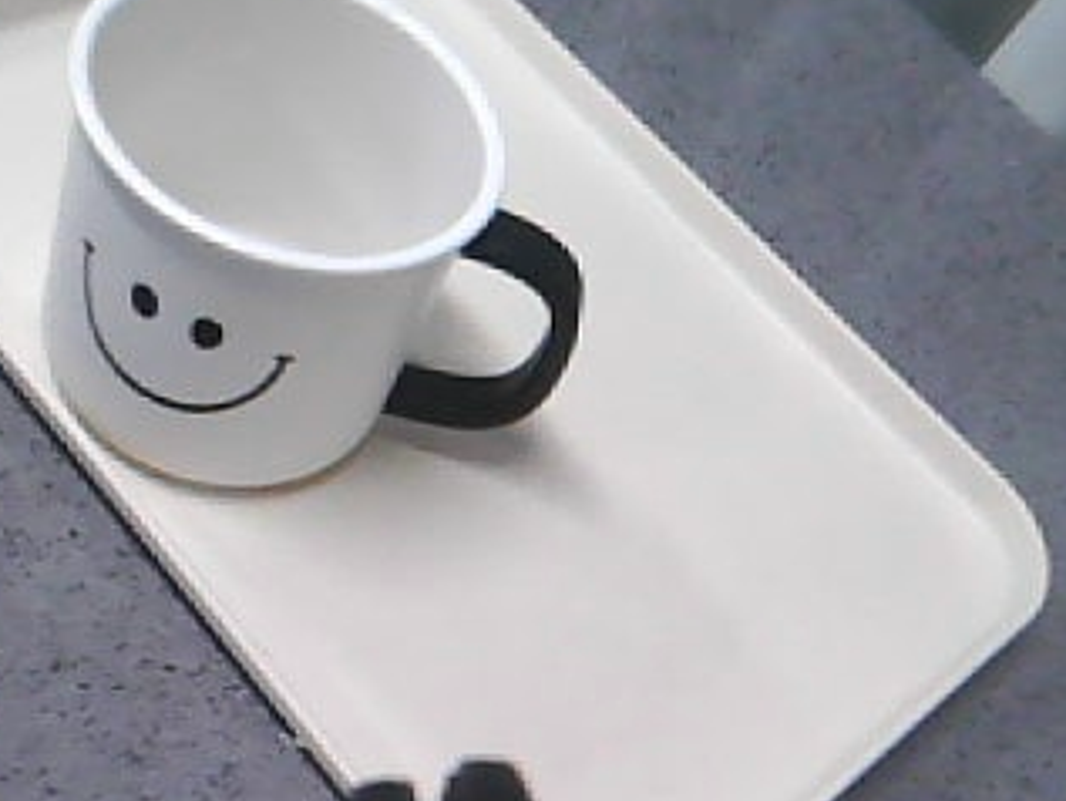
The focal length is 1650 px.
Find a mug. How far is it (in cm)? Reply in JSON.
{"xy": [280, 180], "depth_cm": 40.8}
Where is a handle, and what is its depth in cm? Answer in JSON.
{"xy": [512, 247], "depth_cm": 36.6}
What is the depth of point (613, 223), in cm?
49.6
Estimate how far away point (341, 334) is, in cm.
34.6
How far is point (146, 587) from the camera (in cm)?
37.5
